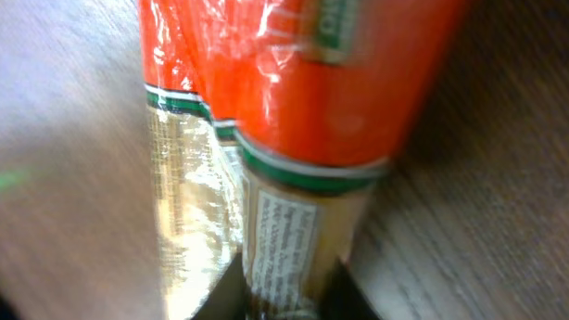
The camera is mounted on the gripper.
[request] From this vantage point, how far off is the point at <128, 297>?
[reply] about 7.0 inches
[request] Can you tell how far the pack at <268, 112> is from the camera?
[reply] about 2.2 inches
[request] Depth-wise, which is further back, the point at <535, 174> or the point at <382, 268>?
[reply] the point at <382, 268>
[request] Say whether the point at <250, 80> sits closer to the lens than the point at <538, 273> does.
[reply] yes
